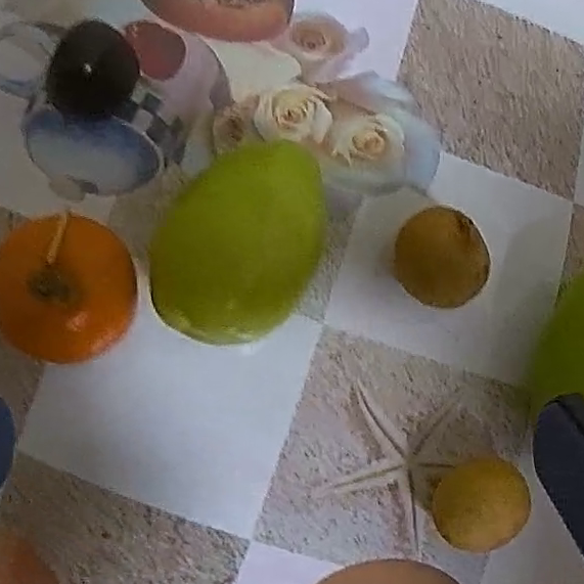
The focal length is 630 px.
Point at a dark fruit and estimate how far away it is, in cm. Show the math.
Location: (94, 60)
Opposite edges: (70, 117), (115, 28)
Span in the image = √((115 − 70)² + (117 − 28)²) = 100 px
Real span ≈ 2.7 cm
Depth = focal length × real span / span in the image = 630 × 2.7 / 100 = 17.0 cm
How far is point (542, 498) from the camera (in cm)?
15.3
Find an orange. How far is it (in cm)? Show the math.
Location: (60, 282)
Opposite edges: (47, 217), (79, 361)
Span in the image = √((79 − 47)² + (361 − 217)²) = 148 px
Real span ≈ 3.4 cm
Depth = focal length × real span / span in the image = 630 × 3.4 / 148 = 14.5 cm
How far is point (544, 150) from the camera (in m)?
0.186
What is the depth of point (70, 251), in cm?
13.7
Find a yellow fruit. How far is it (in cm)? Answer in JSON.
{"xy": [481, 503], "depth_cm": 13.3}
